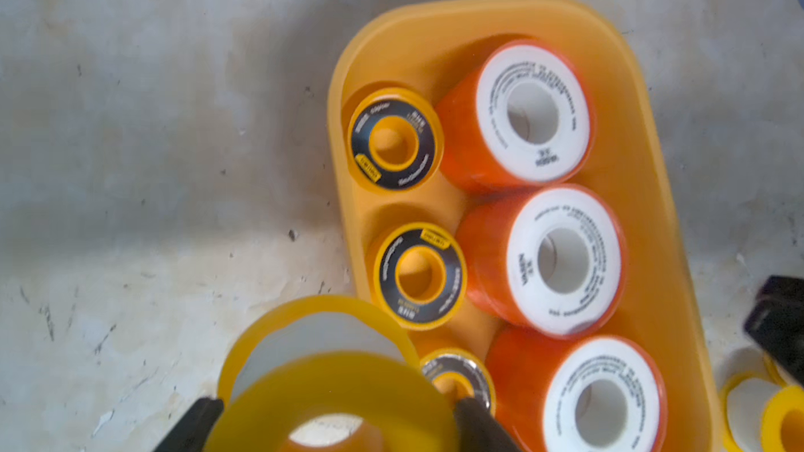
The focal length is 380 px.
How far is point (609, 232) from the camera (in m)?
0.19
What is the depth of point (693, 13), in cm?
28.9
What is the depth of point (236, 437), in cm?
7.0
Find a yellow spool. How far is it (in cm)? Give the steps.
Pixel: (328, 382)
Edges: (220, 417), (452, 417)
Size in the image = 452 - 220 = 232 px
Physical size ≈ 4.6 cm
Depth = focal length · physical size / size in the image = 380 · 4.6 / 232 = 7.5 cm
